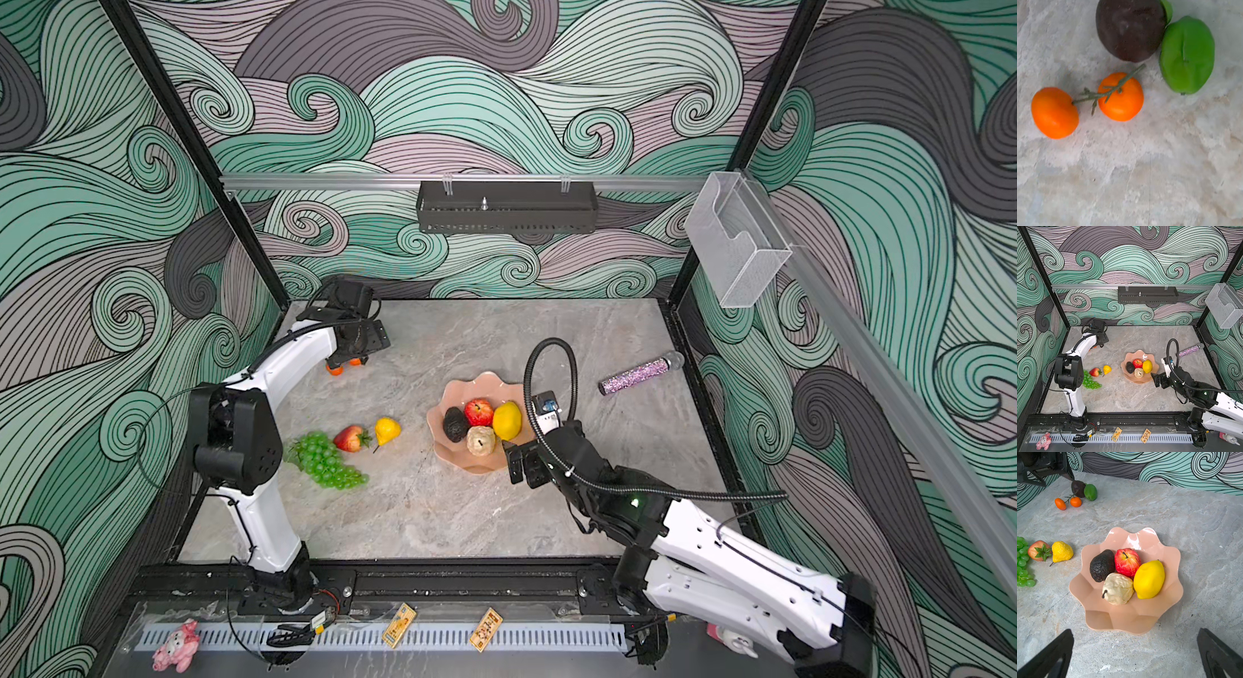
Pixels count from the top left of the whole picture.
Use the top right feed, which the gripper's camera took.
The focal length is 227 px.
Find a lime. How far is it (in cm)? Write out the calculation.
Pixel: (1187, 55)
Edge pixels: (1160, 54), (1214, 56)
Size in the image = sqrt((1214 - 1160)**2 + (56 - 54)**2) = 54 px
Physical size ~ 4.6 cm
Depth = focal length * physical size / size in the image = 227 * 4.6 / 54 = 19.3 cm
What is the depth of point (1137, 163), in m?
0.22
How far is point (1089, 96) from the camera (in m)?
0.20
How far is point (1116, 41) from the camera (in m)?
0.19
